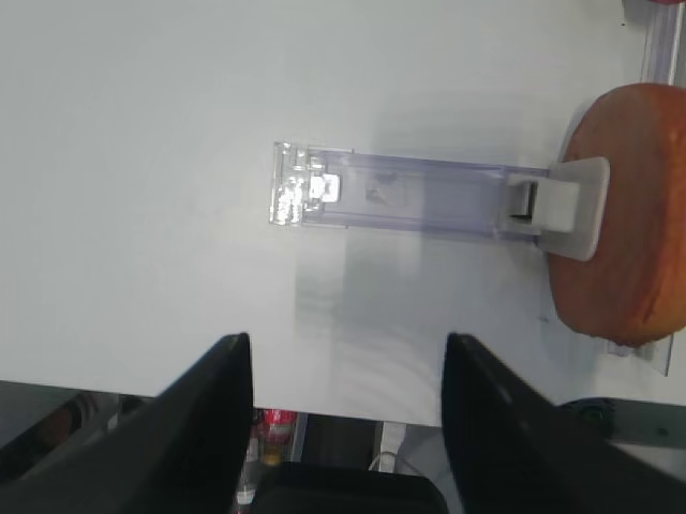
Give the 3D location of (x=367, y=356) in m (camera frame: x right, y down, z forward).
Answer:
(0.011, 0.060, 0.255)

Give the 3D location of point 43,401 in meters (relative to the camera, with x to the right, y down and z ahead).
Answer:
(-0.158, 0.088, 0.278)

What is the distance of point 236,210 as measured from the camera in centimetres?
25.1

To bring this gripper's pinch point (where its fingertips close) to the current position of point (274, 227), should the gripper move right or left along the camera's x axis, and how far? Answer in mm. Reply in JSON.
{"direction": "left", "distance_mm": 34}

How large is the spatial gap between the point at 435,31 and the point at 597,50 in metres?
0.073

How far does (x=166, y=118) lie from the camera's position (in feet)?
0.813

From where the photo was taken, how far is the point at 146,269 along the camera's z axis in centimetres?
25.5

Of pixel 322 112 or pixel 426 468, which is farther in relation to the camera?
pixel 426 468

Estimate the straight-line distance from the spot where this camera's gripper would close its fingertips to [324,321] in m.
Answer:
0.135

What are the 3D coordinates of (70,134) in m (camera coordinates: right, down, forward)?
(-0.129, -0.047, 0.250)

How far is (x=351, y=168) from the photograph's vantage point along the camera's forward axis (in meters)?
0.247

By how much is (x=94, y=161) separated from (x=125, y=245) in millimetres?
42

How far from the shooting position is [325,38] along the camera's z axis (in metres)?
0.241

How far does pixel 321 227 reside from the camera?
0.250 metres

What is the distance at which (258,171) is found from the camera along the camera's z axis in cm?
24.8

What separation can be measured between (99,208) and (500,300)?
7.73 inches

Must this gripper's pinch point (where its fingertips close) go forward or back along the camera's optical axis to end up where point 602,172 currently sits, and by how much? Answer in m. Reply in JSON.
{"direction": "forward", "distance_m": 0.065}

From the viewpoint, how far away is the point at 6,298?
259 mm

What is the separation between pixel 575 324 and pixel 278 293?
0.430ft

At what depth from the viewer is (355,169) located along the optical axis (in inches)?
9.72

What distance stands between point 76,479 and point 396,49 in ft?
0.714

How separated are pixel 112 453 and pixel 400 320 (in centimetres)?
19.2

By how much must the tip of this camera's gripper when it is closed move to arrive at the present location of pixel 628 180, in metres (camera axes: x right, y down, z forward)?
(0.091, -0.045, 0.050)

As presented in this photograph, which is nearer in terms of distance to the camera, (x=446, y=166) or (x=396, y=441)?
(x=446, y=166)
